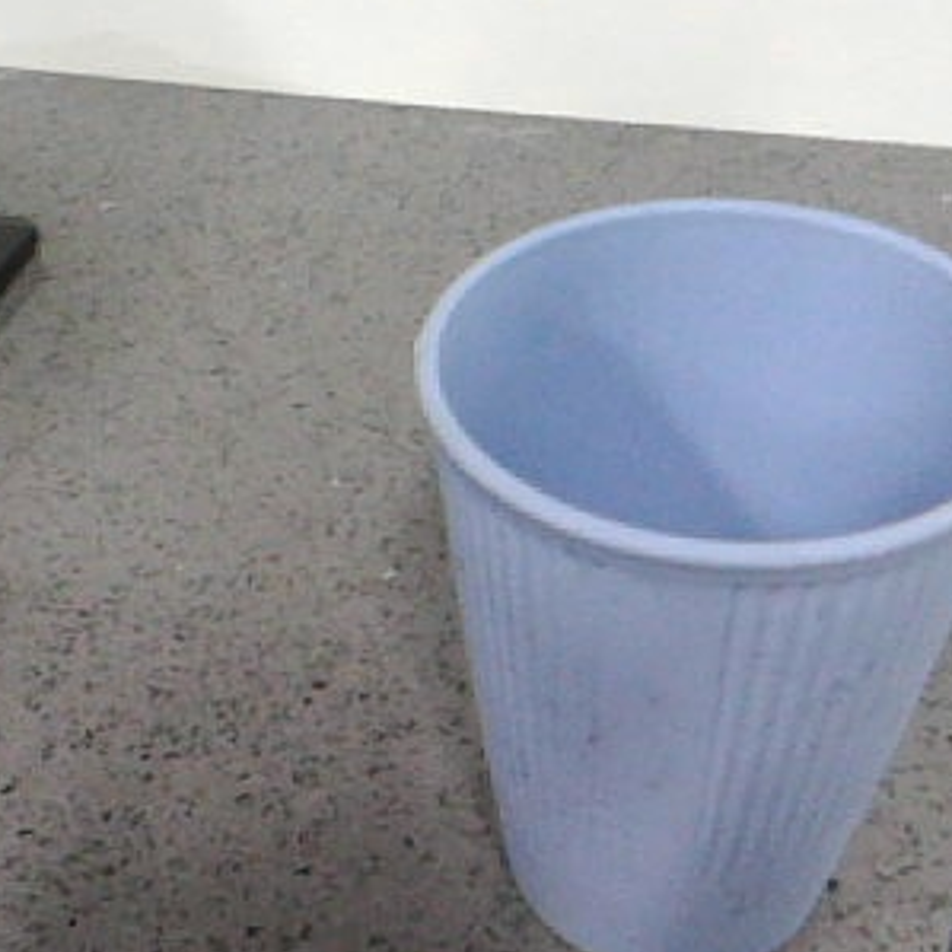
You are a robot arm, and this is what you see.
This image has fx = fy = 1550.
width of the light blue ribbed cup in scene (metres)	0.073
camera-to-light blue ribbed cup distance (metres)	0.249
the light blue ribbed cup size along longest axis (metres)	0.114
